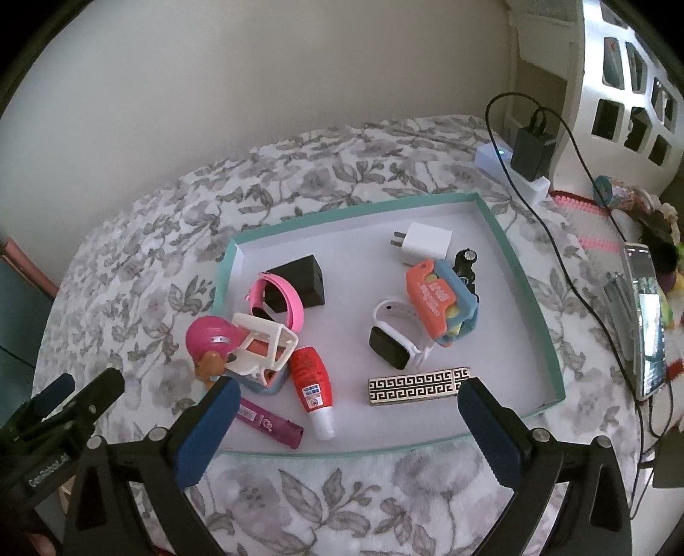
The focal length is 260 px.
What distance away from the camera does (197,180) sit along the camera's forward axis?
461mm

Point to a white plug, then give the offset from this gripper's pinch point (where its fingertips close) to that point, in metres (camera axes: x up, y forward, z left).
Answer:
(423, 242), offset (0.091, 0.103, -0.069)

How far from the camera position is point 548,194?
27.6 centimetres

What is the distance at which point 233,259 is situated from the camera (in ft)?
0.932

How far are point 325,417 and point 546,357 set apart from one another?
0.189 metres

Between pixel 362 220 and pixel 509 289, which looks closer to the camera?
pixel 509 289

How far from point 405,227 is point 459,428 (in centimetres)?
20.9

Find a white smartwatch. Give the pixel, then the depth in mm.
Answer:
[397,338], 184 mm

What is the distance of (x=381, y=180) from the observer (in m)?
0.328

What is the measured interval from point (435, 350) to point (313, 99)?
526 mm

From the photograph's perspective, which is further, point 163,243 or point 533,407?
point 163,243

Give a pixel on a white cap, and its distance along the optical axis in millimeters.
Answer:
(323,423), 187 millimeters

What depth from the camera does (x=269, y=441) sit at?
0.640 feet

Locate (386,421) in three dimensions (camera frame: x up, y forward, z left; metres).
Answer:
(-0.093, 0.189, -0.031)

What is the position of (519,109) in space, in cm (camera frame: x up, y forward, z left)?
(42.0, 36.4, -37.7)

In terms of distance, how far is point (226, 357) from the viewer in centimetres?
17.4

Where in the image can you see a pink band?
(287,294)

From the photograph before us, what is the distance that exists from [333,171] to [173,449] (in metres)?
0.378

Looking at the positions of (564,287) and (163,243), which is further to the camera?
(163,243)

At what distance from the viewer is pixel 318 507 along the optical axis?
162 millimetres

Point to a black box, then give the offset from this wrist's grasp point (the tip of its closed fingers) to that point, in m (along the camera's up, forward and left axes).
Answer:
(306, 277), offset (0.057, 0.102, 0.037)

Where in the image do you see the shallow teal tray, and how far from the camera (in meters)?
(529, 295), 0.192 meters

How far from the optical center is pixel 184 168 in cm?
50.9
